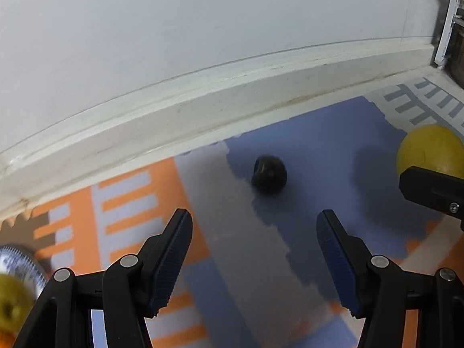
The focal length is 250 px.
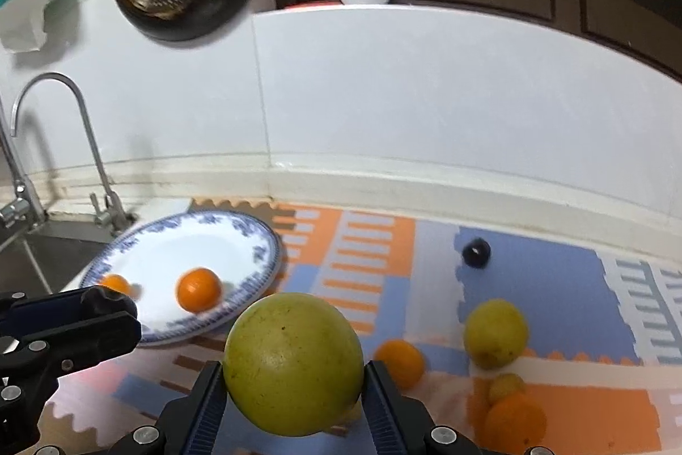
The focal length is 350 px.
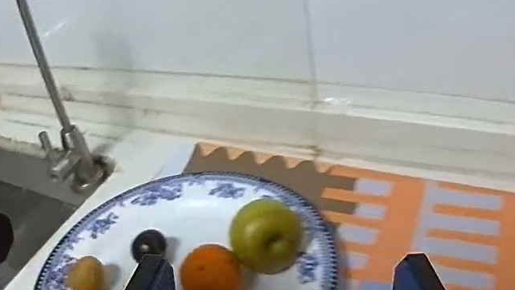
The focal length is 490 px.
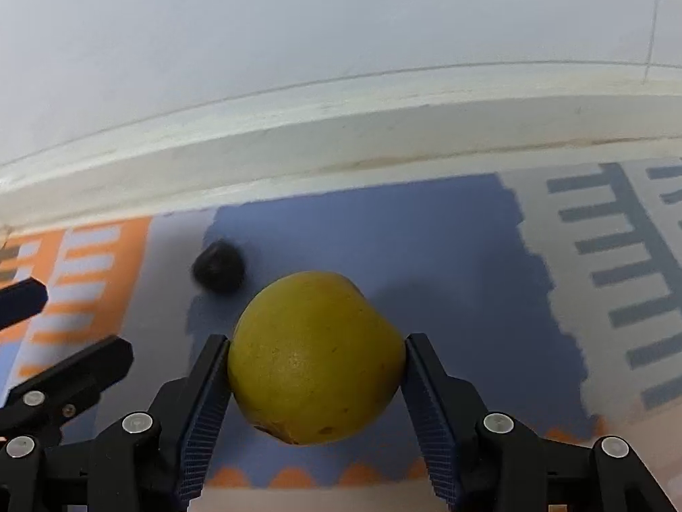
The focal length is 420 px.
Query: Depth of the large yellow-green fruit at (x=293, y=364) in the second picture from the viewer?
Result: 10.1cm
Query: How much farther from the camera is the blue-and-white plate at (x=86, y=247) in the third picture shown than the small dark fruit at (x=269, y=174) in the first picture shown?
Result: 17.3cm
